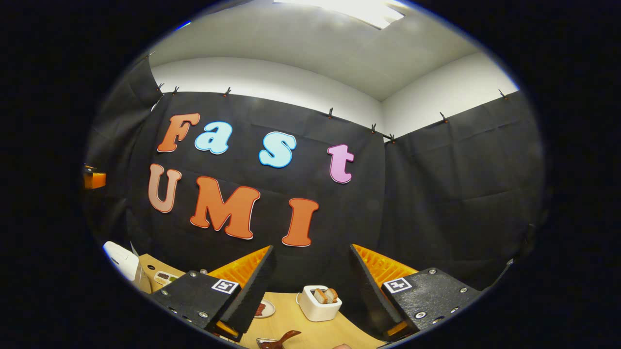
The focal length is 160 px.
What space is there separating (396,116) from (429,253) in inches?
88.37

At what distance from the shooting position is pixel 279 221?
2.510 feet

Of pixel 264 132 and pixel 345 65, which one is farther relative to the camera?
pixel 345 65

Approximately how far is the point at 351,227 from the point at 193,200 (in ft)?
3.002

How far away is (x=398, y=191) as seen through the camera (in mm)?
973

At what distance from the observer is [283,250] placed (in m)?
0.731

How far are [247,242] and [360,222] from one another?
67.2 centimetres

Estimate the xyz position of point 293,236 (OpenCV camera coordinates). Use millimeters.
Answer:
(-94, 349, 767)

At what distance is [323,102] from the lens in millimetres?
1991

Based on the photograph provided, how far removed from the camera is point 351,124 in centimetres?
112.8

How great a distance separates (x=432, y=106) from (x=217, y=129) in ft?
7.637

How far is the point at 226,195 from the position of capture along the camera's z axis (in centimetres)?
70.3

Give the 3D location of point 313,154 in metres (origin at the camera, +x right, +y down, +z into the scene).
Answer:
(0.009, -0.161, 0.926)

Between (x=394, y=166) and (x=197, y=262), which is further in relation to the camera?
(x=394, y=166)

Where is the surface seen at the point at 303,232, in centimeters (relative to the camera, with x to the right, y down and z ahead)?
(-4.1, 32.8, 78.8)

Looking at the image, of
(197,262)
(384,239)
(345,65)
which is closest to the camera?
(197,262)

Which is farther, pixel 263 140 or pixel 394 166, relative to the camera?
pixel 394 166

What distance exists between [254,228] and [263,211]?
0.367 ft

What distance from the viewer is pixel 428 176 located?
79.3cm

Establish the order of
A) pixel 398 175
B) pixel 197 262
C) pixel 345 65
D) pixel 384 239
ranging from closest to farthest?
pixel 197 262
pixel 384 239
pixel 398 175
pixel 345 65

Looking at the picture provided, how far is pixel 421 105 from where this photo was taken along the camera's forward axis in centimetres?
152.9

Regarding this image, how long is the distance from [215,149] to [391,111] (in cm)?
257.6

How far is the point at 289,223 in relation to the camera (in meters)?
0.779
